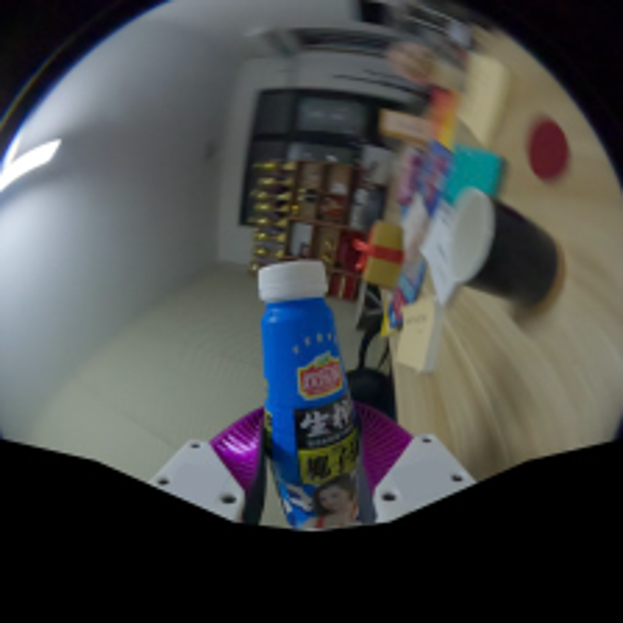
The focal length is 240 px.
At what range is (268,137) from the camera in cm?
278.2

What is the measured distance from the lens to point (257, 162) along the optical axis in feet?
9.761

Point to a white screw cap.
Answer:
[293,279]

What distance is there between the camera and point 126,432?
44.85 inches

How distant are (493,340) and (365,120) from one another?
3491 mm

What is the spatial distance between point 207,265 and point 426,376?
11.819 feet

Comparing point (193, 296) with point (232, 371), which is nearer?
point (232, 371)

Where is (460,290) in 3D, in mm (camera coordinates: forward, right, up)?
(339, 237, 31)

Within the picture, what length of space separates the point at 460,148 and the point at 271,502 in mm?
1860

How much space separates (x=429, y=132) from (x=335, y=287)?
9.083 feet

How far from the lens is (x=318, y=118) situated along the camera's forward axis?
8.422 ft

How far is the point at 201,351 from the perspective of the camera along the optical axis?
2.002 meters

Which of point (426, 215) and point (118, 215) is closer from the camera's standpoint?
point (426, 215)

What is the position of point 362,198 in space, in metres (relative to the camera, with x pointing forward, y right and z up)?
(2.810, 0.632, 1.409)

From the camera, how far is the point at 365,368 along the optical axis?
5.306 ft

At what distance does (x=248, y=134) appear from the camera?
2726 millimetres

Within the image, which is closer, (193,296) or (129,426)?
(129,426)

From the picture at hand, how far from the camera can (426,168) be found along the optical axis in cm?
51.4
